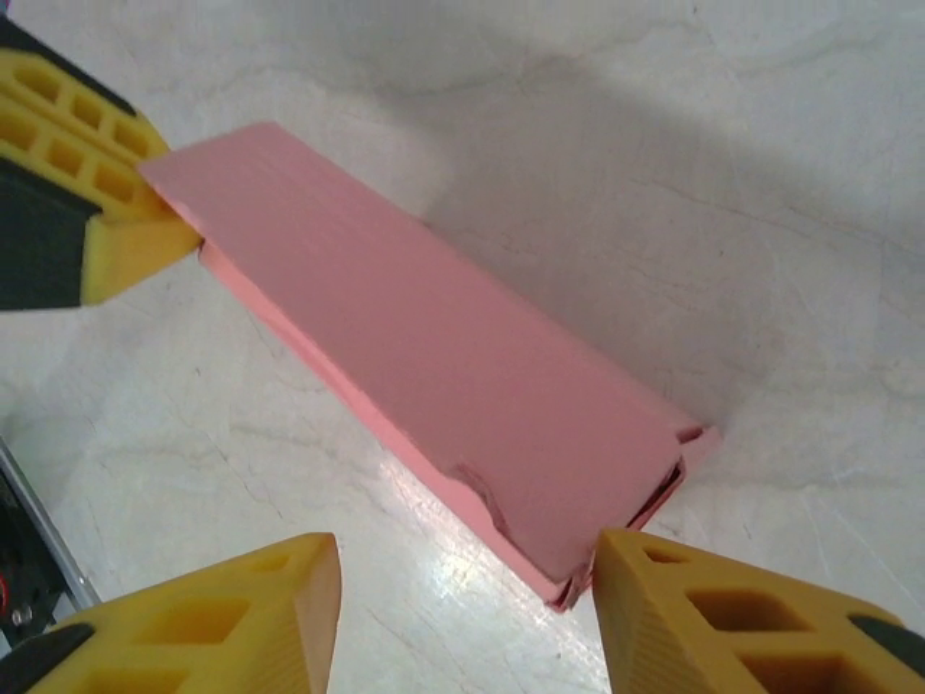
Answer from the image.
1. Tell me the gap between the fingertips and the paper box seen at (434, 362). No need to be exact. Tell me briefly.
The paper box seen at (434, 362) is 2 in away.
